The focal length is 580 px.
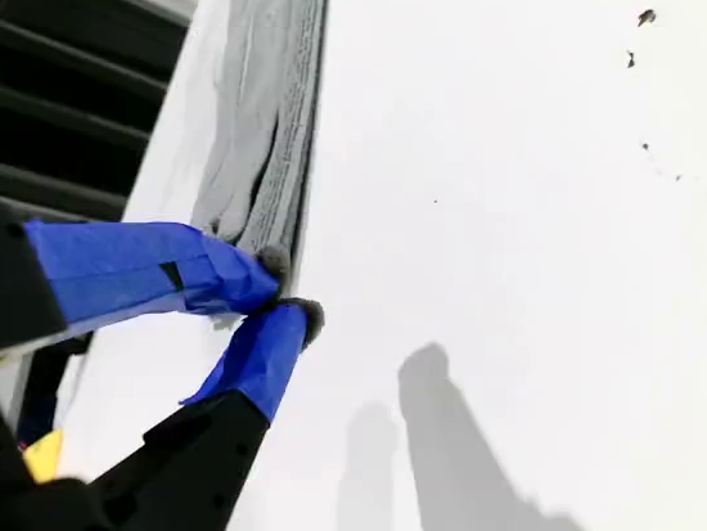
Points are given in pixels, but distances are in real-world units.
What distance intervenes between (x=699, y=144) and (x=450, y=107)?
79 millimetres

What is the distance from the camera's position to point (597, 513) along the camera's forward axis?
0.359 ft

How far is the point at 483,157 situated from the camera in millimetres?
152

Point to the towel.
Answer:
(271, 99)

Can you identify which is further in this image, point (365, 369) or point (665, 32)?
point (365, 369)

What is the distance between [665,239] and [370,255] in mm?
98

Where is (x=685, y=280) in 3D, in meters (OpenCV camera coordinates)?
(0.058, 0.003, 0.102)

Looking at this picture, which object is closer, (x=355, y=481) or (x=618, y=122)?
(x=618, y=122)

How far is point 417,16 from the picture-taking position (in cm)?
20.1

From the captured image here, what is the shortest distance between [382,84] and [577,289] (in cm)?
12.1

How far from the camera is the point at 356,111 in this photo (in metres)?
0.223

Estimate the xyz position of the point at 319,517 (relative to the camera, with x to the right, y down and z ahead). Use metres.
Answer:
(-0.011, 0.078, 0.183)

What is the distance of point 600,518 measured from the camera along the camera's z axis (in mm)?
108

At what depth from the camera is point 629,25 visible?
0.121 meters

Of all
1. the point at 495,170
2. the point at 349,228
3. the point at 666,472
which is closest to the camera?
the point at 666,472

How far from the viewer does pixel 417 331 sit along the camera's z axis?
6.35 inches

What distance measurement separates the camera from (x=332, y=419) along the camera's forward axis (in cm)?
18.8

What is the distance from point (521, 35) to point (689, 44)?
49 mm
